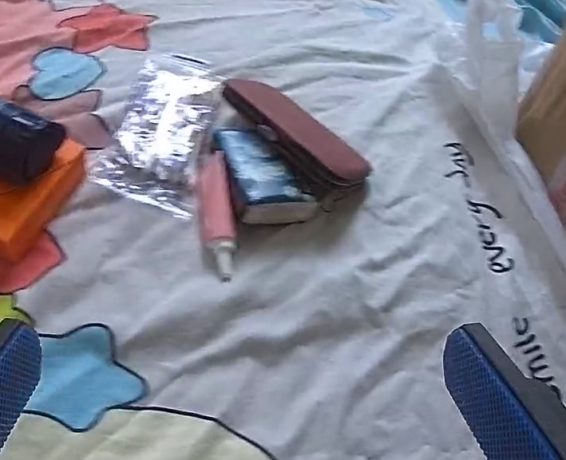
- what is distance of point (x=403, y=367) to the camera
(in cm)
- I'd estimate 26 centimetres.
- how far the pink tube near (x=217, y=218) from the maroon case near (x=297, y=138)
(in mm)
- I'd say 68 millimetres.
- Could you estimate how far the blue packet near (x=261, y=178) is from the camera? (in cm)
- The blue packet near (x=261, y=178) sits about 28 centimetres away.
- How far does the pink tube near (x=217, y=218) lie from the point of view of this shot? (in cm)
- About 27 centimetres from the camera.
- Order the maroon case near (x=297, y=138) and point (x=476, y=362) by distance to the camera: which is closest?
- Point (x=476, y=362) is closest.
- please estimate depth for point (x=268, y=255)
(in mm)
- 274 millimetres.
